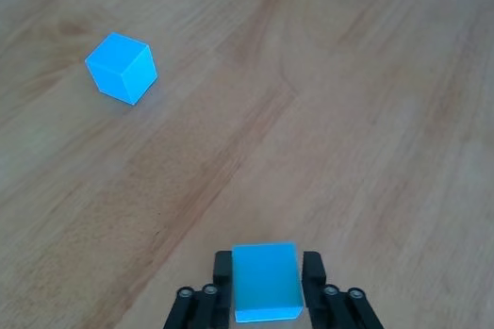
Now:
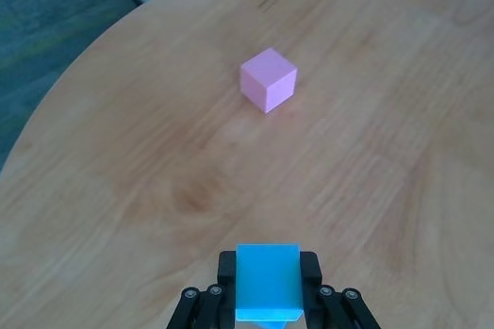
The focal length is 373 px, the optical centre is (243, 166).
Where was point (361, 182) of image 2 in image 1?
[221, 9]
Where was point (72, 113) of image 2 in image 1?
out of view
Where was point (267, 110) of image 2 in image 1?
out of view
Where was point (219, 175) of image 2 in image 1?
[101, 11]
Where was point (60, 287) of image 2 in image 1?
out of view
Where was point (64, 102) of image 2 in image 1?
out of view
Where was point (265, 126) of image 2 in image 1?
out of view
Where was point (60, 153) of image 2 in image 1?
out of view
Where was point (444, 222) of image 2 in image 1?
[286, 31]
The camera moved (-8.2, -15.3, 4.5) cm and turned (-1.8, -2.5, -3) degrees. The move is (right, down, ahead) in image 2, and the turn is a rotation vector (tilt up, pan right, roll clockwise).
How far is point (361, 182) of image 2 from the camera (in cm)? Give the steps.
Same point in image 1: (221, 9)
Lens distortion: small
Corrected for the turn = (221, 9) rotated by (1.8, 2.5, 3) degrees = (246, -5)
Parallax in y = -5 - 182 = -187 px
Pixels from centre = -5 - 166 = -171 px
Depth = (focal length × move down - pixels from centre × move ahead) / parallax = (373 × (-15.3) - (-171) × 4.5) / (-187) = (-5706.9 - (-769.5)) / (-187) = -4937.4 / (-187) = 26.4 cm
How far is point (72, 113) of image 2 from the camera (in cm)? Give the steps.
Same point in image 1: out of view, so can't triangulate
Depth ≈ 29.5 cm
